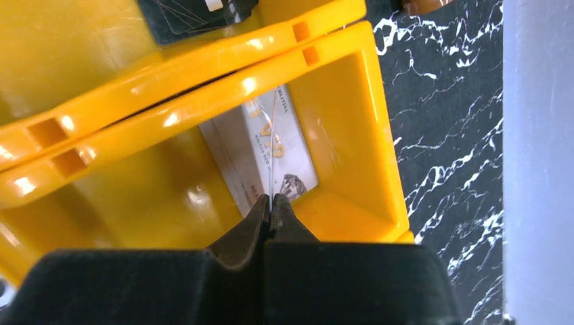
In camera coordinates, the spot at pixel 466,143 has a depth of 323 mm.
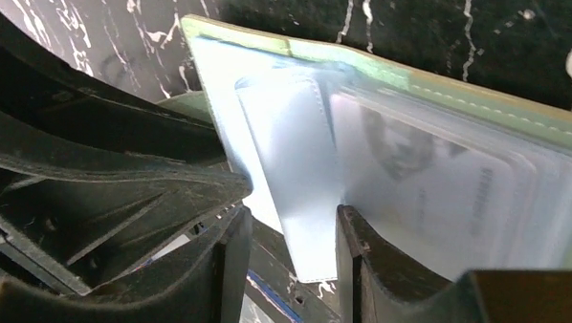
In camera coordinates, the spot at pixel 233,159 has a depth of 184 mm.
